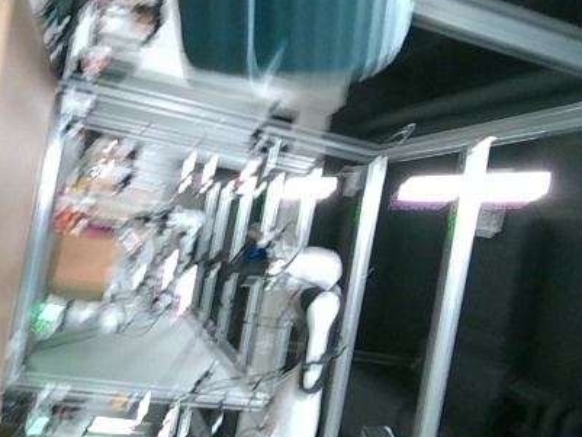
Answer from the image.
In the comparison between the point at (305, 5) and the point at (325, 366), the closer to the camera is the point at (305, 5).
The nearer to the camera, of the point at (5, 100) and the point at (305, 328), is the point at (5, 100).
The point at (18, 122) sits 117.6 cm from the camera.
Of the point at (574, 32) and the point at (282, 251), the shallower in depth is the point at (574, 32).
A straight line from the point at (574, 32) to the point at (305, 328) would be 79.3 cm long.
